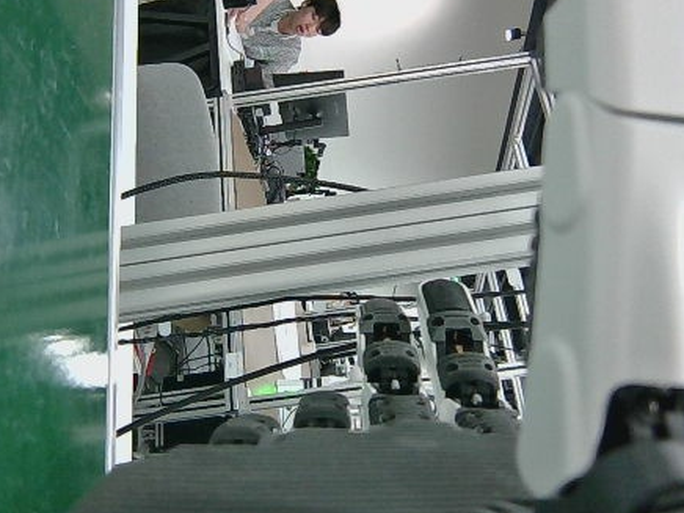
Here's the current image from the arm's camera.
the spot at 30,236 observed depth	25.4 cm.
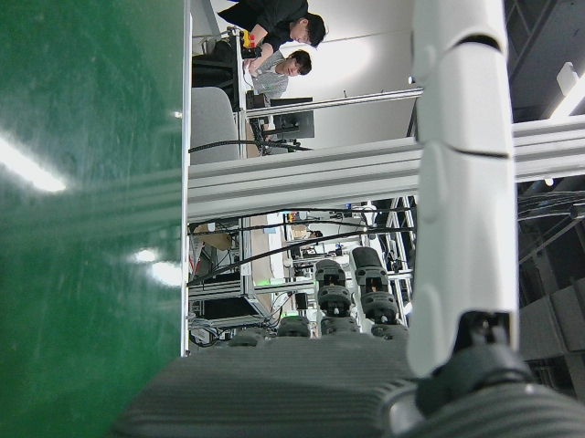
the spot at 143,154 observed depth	25.7 cm.
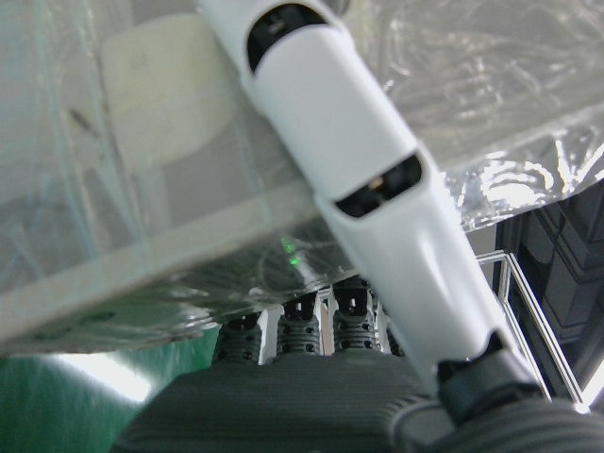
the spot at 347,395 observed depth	12.7 cm.
